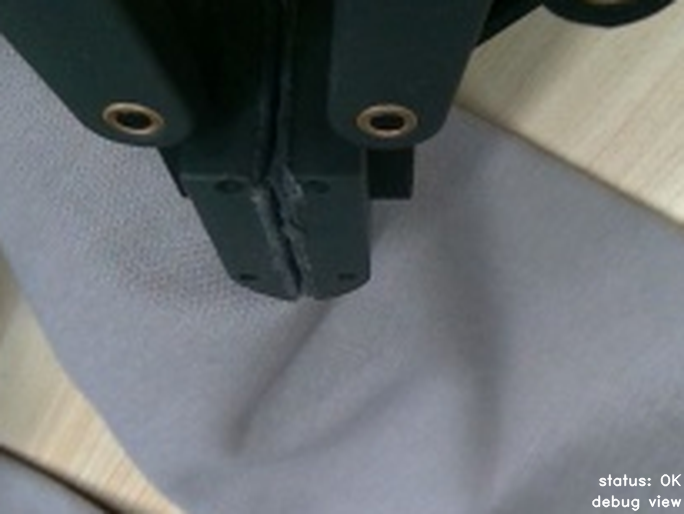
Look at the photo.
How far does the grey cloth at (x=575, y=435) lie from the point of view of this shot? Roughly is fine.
It's 6 inches away.
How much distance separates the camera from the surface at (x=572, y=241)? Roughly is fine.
It's 5 inches away.
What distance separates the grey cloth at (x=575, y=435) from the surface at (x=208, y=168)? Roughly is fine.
~4 inches
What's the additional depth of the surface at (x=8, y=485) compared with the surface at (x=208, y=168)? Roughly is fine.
Estimated 5 inches.
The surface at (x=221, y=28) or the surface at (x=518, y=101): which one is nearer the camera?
I'd say the surface at (x=221, y=28).
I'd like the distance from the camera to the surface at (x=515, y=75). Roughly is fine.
Its depth is about 5 inches.
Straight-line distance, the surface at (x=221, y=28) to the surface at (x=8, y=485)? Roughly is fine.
About 7 inches apart.
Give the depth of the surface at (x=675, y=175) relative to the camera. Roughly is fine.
Its depth is about 5 inches.
